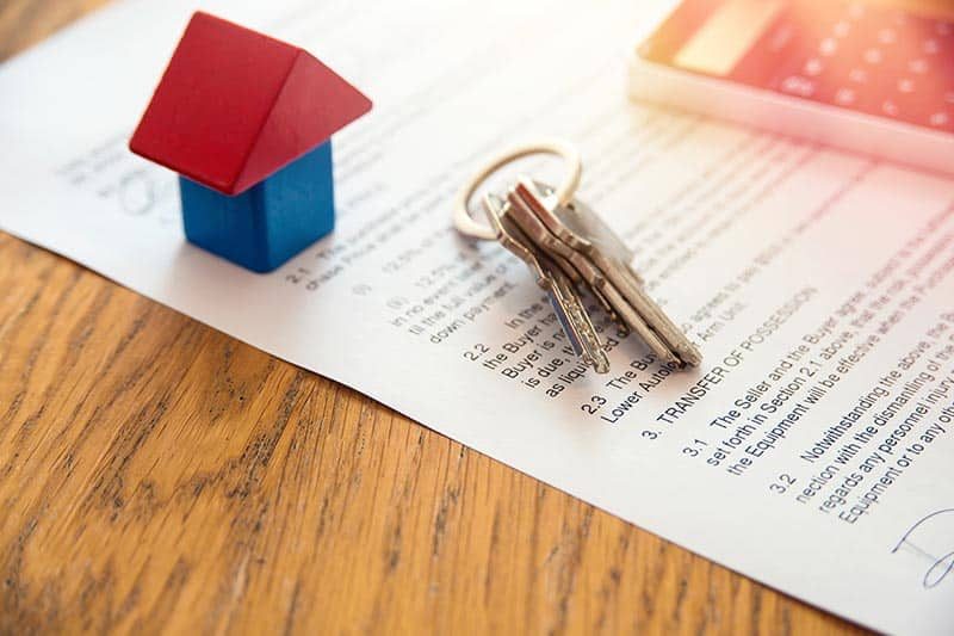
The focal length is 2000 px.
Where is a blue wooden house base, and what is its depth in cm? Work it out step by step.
Location: (264, 214)
Edge pixels: (186, 236), (333, 192)
Size in the image = √((333 − 186)² + (236 − 192)²) = 153 px
Actual size ≈ 3.1 cm
Distance = focal length × actual size ÷ size in the image = 2000 × 3.1 ÷ 153 = 40.5 cm
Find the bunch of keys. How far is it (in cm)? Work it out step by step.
Location: (571, 258)
Edge pixels: (485, 167), (679, 365)
Size in the image = √((679 − 485)² + (365 − 167)²) = 277 px
Actual size ≈ 5.5 cm
Distance = focal length × actual size ÷ size in the image = 2000 × 5.5 ÷ 277 = 39.7 cm
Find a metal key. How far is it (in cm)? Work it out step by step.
Location: (600, 267)
Edge pixels: (519, 181), (695, 363)
Size in the image = √((695 − 519)² + (363 − 181)²) = 253 px
Actual size ≈ 5.0 cm
Distance = focal length × actual size ÷ size in the image = 2000 × 5.0 ÷ 253 = 39.5 cm
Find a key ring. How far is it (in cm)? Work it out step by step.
Location: (502, 161)
Edge pixels: (454, 216), (578, 150)
Size in the image = √((578 − 454)² + (216 − 150)²) = 140 px
Actual size ≈ 3.0 cm
Distance = focal length × actual size ÷ size in the image = 2000 × 3.0 ÷ 140 = 42.9 cm
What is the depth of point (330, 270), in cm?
41.2
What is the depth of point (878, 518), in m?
0.355
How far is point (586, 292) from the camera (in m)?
0.401
